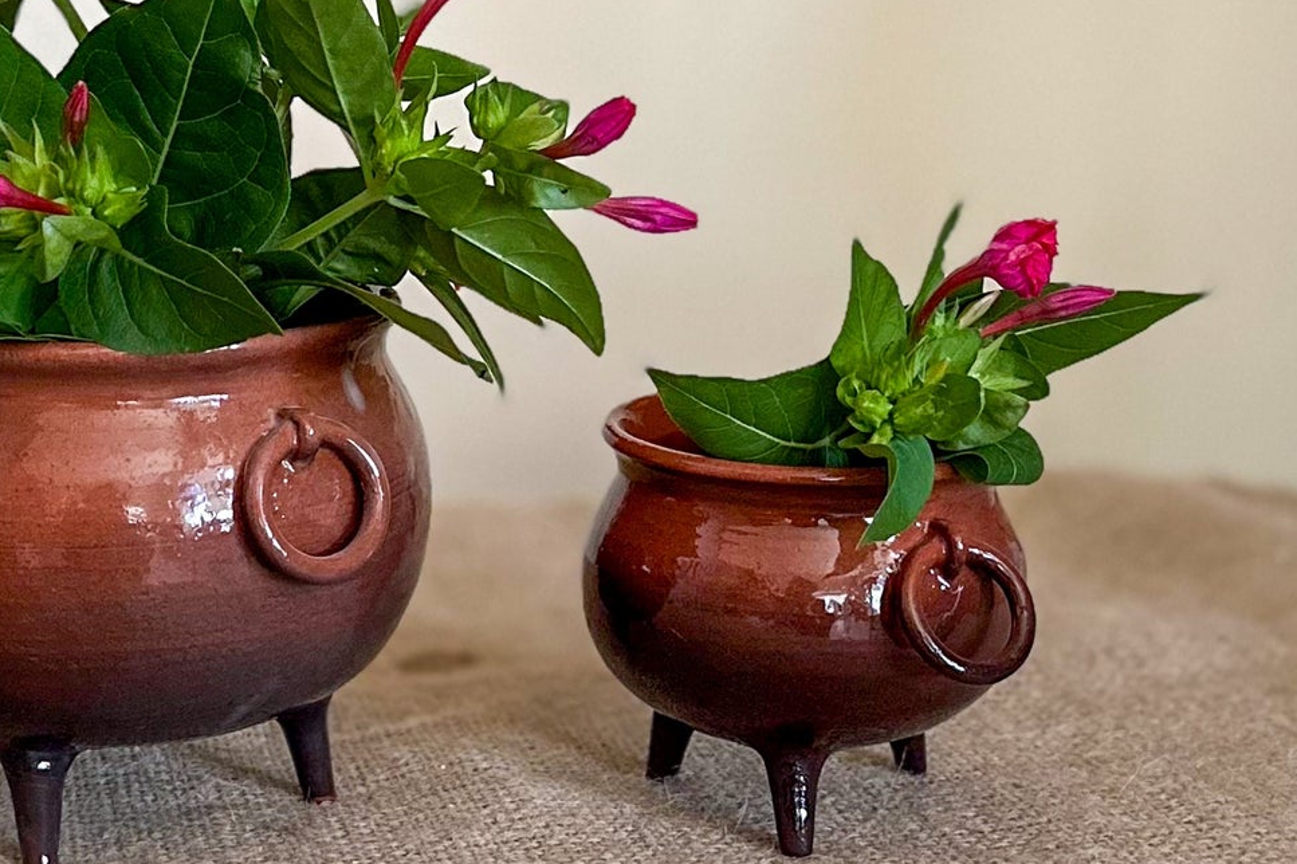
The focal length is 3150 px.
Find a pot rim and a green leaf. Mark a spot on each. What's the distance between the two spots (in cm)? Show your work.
Pot rim: at (126, 358), depth ~ 64.7 cm
Green leaf: at (195, 109), depth ~ 63.3 cm
Offset across the image ~ 5.2 cm
Depth offset = 64.7 - 63.3 = 1.4 cm
Straight-line distance = sqrt(offset across the image**2 + depth offset**2) = sqrt(5.2**2 + 1.4**2) = 5.4 cm
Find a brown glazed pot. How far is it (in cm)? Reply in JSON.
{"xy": [114, 545], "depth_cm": 64.6}
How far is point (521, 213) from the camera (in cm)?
63.5
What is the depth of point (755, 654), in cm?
67.2
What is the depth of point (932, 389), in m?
0.661
